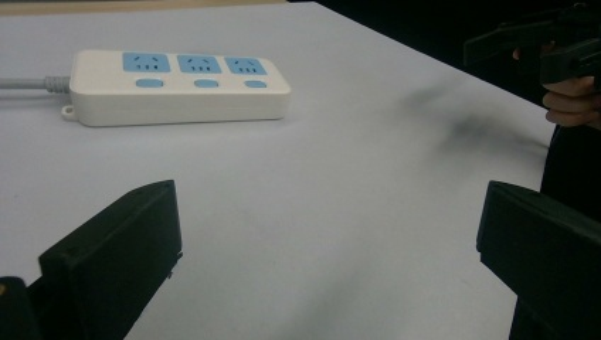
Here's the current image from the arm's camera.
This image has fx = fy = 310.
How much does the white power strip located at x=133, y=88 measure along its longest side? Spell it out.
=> Sixteen centimetres
